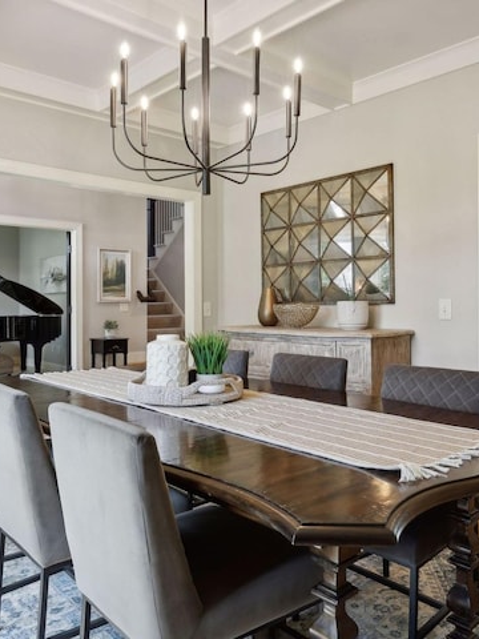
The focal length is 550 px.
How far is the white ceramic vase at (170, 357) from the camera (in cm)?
215.8
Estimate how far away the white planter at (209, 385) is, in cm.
218.2
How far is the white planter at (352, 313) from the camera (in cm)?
369.7
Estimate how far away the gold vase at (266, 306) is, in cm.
420.3
